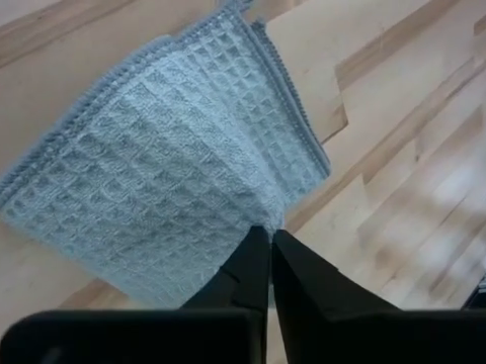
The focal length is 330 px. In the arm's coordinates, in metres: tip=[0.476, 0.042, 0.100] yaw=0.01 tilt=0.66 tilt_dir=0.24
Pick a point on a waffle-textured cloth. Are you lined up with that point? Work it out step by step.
Waffle-textured cloth: at (165, 163)
Where the gripper would land if it went straight down: (238, 229)
Gap right in the picture ≈ -0.024 m
Gap up in the picture ≈ 0.026 m
Picture right, in the arm's axes = (cos(yaw), sin(yaw)) = (cos(0.01), sin(0.01)) = (1.000, 0.010)
Picture up, in the arm's axes = (-sin(yaw), cos(yaw)) = (-0.010, 1.000)
Move = gap right × picture right + gap up × picture up = -0.024 × (1.000, 0.010) + 0.026 × (-0.010, 1.000) = (-0.024, 0.026) m
New position = tip + move = (0.476, 0.042) + (-0.024, 0.026) = (0.452, 0.068) m
Distance to move = √((-0.024)² + 0.026²) = 0.035 m
Lined up (within 0.02 m)? 0.035 ≥ 0.02, so no
